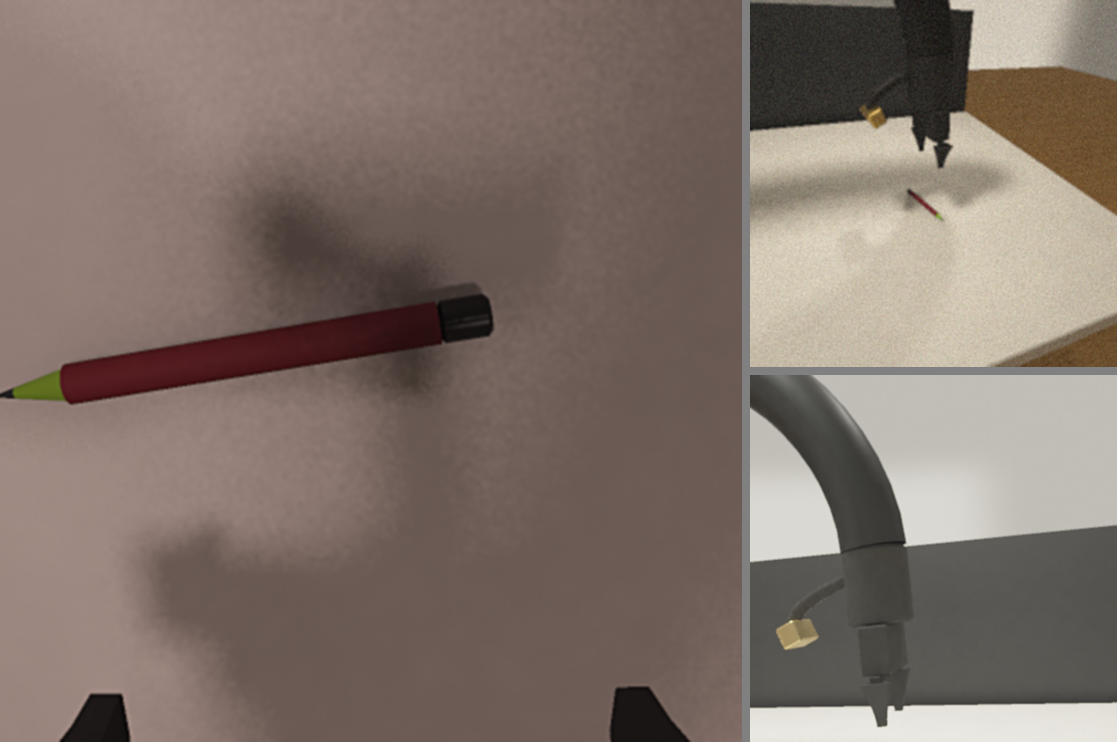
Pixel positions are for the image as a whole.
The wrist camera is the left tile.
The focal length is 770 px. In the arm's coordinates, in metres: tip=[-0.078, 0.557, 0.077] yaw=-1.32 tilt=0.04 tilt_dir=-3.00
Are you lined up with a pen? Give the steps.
Pen: pixel (263, 351)
Spot straight below the gripper: (360, 436)
Offset right in the image ≈ -0.020 m
Offset up in the image ≈ 0.026 m
Image right, in the arm's axes = (cos(yaw), sin(yaw)) = (cos(-1.32), sin(-1.32)) = (0.248, -0.969)
Image up, in the arm's axes = (-sin(yaw), cos(yaw)) = (0.969, 0.248)
Move = offset right × image right + offset up × image up = -0.020 × (0.248, -0.969) + 0.026 × (0.969, 0.248) = (0.020, 0.026) m
Target = tip + move = (-0.078, 0.557) + (0.020, 0.026) = (-0.058, 0.583) m
Distance to move = √(0.020² + 0.026²) = 0.033 m
Lined up (within 0.02 m)? 0.033 ≥ 0.02, so no
